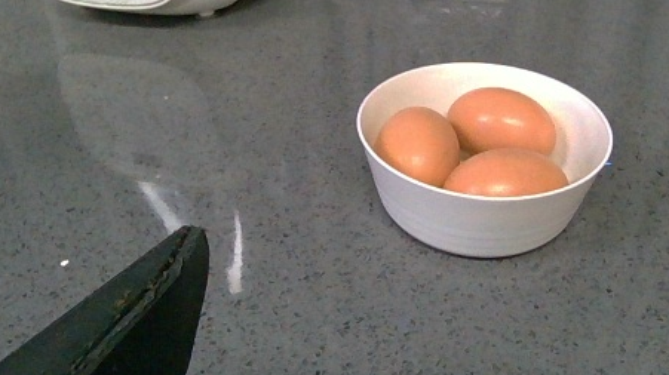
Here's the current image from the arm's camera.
Seen from the wrist camera, the topmost egg at [493, 117] is offset from the fingertips by four centimetres to the right.
Right now, the white bowl at [475, 226] is fourteen centimetres from the gripper tips.
Ignoring sideways offset, the topmost egg at [493, 117] is ahead of the fingertips along the gripper's axis by eighteen centimetres.
